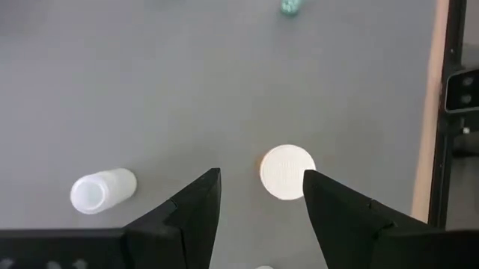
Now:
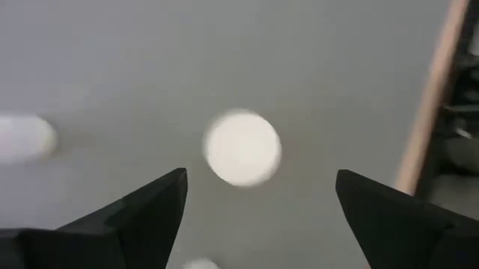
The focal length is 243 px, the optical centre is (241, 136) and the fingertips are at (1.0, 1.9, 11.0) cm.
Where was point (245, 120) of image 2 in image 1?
[287, 150]
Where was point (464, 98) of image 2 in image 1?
[461, 102]
